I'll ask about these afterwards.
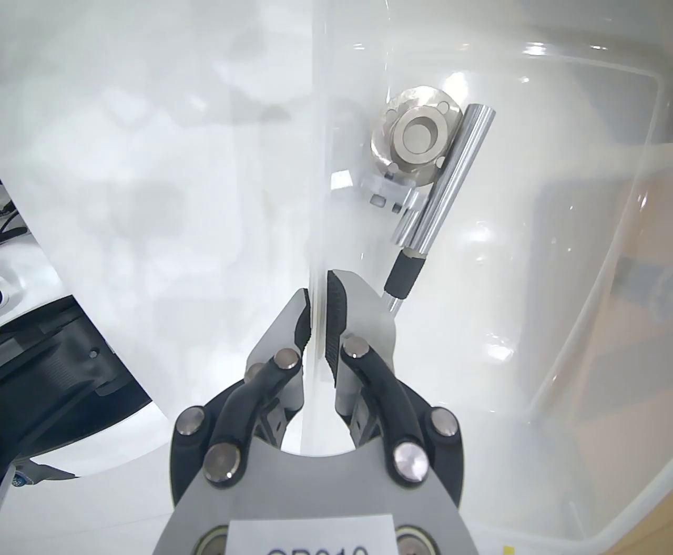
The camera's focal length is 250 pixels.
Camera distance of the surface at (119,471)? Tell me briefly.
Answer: Depth: 27.6 in.
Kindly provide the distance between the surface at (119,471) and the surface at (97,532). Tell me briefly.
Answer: Just about 11.4 in.
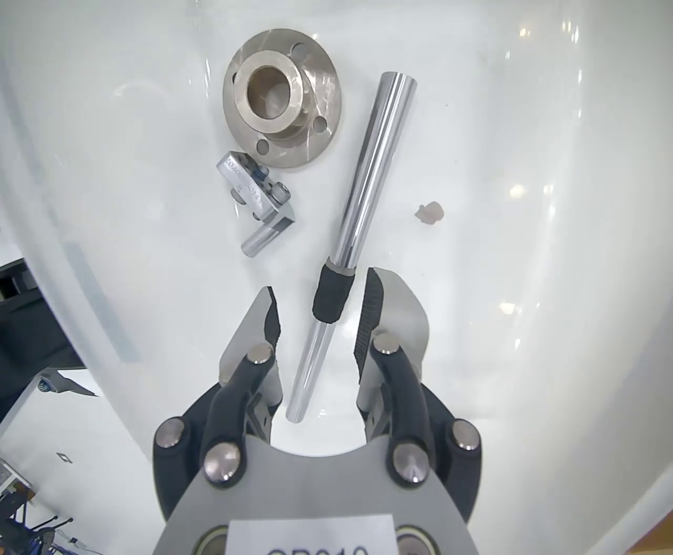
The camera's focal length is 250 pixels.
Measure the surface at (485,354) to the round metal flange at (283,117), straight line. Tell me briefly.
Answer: About 7.4 in, straight-line.
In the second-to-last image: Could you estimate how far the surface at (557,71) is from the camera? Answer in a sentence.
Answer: I'd say 5.6 in.
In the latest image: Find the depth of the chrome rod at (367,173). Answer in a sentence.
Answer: The depth is 5.0 in.
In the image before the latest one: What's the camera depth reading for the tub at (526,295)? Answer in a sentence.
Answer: I'd estimate 8.1 in.
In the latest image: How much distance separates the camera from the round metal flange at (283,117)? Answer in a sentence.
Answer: I'd estimate 4.4 in.
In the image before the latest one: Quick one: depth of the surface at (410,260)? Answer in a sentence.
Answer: It's 6.1 in away.
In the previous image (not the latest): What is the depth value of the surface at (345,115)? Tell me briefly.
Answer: Roughly 6.8 in.
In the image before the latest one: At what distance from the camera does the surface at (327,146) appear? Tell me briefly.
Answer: Roughly 7.1 in.
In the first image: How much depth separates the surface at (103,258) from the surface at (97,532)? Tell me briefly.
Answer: Roughly 20.8 in farther from the camera.
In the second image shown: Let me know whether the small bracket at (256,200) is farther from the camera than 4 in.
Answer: yes
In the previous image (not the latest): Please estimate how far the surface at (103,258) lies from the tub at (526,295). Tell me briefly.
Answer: approx 13.5 in
